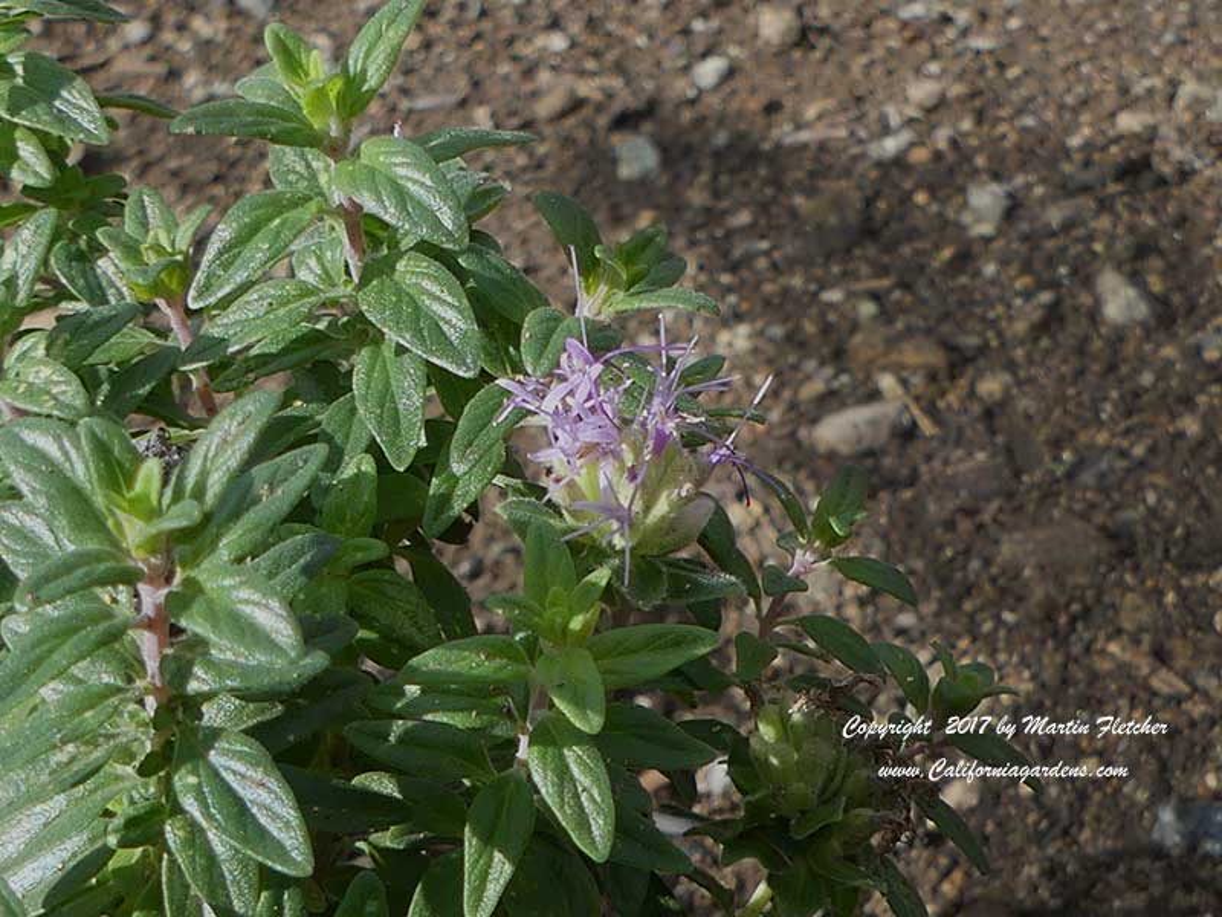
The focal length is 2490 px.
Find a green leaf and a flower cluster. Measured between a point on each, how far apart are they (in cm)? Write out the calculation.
Green leaf: at (248, 123), depth ≈ 34.2 cm
Flower cluster: at (628, 442), depth ≈ 34.3 cm
Difference in the image plane ≈ 6.8 cm
Depth difference = 34.3 - 34.2 = 0.1 cm
Total distance = √(difference in the image plane² + depth difference²) = √(6.8² + 0.1²) = 6.8 cm
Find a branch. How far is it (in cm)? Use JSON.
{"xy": [185, 343], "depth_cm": 39.6}
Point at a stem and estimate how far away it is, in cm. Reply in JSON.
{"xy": [153, 633], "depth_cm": 31.3}
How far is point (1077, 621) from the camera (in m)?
0.540
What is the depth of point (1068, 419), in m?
0.581
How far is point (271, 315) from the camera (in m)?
0.359
